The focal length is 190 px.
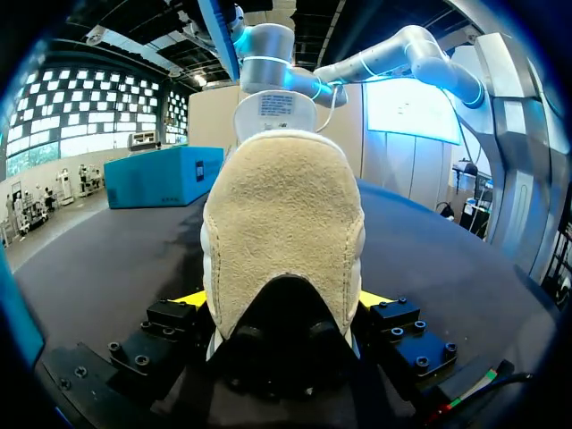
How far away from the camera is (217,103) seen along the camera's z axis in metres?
2.185

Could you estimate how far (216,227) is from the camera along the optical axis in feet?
0.210

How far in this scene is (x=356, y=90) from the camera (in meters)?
1.742

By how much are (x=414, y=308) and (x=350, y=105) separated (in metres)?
2.352

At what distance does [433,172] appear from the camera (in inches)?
76.88

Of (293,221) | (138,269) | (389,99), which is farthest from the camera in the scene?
(389,99)

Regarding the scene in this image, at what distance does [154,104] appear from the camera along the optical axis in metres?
4.030

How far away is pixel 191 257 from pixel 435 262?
31.1cm

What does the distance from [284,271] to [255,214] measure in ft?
0.073

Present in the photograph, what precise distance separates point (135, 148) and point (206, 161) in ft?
11.598

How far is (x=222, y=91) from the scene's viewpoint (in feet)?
6.954

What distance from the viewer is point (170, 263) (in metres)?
0.188

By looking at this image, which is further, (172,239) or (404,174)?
(404,174)

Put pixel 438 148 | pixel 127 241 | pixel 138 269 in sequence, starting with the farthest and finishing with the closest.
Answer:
pixel 438 148, pixel 127 241, pixel 138 269

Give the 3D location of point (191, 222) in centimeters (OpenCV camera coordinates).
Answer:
(-16.5, 0.7, 30.8)

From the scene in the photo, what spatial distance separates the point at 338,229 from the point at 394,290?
138 mm

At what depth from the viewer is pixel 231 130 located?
2.300 m

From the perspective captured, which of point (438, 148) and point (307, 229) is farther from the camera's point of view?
point (438, 148)

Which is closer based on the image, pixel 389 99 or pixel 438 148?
pixel 389 99

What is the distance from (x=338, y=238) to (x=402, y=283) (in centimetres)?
14.9

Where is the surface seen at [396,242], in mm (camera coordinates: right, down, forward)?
(166, 35, 244)

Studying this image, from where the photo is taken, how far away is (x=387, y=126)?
5.214 feet

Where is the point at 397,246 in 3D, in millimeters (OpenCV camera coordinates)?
(160, 39, 233)
